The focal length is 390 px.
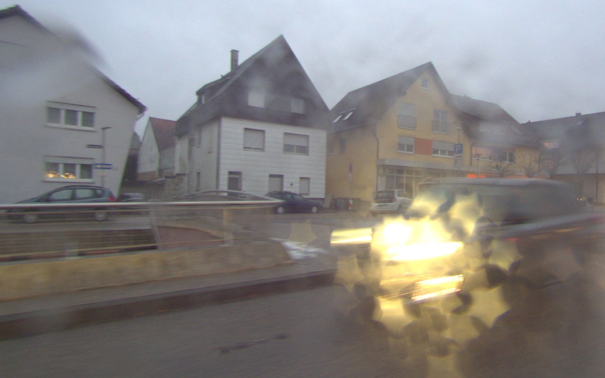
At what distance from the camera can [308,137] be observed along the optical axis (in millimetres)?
30672

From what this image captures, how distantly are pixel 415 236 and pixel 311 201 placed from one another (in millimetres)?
23227

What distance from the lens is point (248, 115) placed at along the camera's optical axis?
28.2 meters

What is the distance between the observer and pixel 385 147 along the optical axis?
32.4 m

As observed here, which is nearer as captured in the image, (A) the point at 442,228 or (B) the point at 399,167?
(A) the point at 442,228

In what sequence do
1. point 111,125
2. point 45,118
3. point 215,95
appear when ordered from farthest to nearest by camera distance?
point 215,95
point 111,125
point 45,118

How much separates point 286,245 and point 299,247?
1.04 ft

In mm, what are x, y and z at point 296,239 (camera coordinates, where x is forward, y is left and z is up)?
(8421, 126, -1047)

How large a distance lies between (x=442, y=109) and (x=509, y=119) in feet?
46.2

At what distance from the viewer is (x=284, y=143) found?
1194 inches

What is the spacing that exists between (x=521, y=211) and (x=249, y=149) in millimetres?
24548

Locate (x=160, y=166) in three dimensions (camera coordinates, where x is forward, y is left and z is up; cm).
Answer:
(4431, 1563, 236)

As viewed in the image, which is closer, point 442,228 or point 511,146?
point 442,228

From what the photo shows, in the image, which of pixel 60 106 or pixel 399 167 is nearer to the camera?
pixel 60 106

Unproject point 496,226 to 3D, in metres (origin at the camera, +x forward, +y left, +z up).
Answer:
(4.27, -2.21, -0.41)

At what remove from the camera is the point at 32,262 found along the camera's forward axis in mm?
11812

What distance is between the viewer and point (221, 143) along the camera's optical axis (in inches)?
1077

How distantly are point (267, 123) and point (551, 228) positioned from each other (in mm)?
25456

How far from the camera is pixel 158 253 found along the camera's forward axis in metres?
13.7

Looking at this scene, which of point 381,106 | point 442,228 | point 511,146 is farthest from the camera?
point 511,146

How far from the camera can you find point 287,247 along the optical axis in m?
7.46

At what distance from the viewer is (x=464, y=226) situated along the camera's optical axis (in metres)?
4.29

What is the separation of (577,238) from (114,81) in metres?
23.5
